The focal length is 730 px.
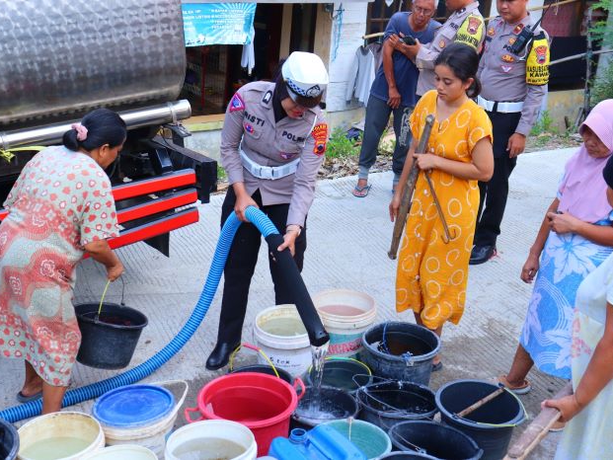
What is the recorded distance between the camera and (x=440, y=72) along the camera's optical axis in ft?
12.3

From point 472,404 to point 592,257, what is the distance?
94cm

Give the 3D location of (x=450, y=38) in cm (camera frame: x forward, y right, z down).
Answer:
(584, 115, -152)

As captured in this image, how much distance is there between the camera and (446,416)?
3346 mm

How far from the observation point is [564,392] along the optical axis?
2922 millimetres

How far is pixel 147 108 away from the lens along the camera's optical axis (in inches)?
190

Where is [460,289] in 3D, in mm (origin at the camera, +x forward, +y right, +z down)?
(4056, 854, 331)

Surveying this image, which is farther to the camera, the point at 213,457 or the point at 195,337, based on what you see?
the point at 195,337

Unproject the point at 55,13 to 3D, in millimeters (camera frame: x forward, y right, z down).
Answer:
(4206, -1447, -1251)

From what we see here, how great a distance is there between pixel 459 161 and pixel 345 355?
1.20 metres

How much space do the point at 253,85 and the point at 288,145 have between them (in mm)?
382

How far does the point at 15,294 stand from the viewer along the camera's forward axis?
11.1 ft

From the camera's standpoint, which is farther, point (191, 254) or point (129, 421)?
point (191, 254)

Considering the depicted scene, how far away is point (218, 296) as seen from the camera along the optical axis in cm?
518

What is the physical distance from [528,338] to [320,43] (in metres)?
5.96

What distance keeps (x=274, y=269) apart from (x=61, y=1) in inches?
78.4

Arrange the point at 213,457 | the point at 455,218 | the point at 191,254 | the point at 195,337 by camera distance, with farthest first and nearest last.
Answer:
the point at 191,254 → the point at 195,337 → the point at 455,218 → the point at 213,457

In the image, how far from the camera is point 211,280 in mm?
4176

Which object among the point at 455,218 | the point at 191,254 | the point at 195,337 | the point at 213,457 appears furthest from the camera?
the point at 191,254

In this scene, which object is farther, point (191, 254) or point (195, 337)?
point (191, 254)

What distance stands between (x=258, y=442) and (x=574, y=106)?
10453mm

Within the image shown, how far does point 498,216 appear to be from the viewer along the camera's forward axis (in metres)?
5.74

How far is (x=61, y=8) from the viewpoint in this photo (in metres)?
4.23
